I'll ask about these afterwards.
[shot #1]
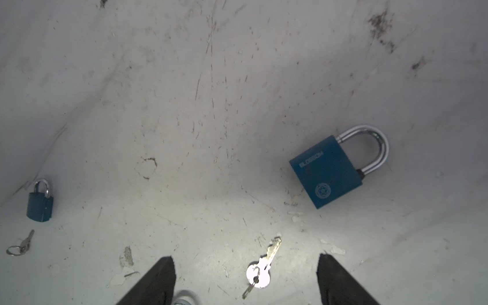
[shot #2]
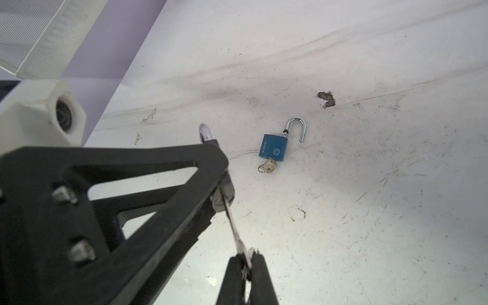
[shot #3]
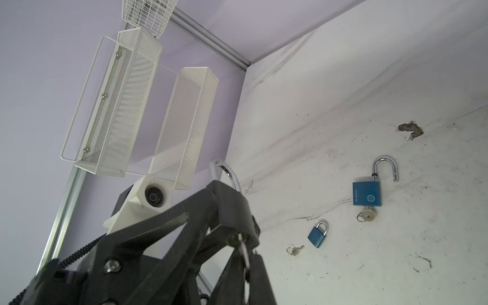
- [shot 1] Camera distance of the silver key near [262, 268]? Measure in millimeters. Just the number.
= 158
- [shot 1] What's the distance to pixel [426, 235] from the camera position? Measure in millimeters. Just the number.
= 131
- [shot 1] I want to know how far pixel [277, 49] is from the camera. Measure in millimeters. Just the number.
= 152
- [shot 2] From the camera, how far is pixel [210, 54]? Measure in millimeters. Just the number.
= 430
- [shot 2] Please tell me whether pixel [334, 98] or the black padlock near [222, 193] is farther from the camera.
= pixel [334, 98]
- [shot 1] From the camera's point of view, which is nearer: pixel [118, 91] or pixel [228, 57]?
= pixel [228, 57]
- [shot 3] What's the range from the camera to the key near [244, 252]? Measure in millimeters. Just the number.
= 93
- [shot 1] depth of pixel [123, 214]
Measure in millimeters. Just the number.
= 191
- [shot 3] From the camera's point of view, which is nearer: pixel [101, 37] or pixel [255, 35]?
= pixel [101, 37]
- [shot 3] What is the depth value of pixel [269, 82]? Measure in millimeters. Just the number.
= 612
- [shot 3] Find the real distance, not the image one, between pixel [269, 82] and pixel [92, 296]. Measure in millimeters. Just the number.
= 606
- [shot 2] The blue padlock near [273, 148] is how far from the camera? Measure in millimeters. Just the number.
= 295
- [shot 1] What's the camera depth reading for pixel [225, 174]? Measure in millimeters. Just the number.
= 164
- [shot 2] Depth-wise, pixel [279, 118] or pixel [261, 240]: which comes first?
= pixel [261, 240]
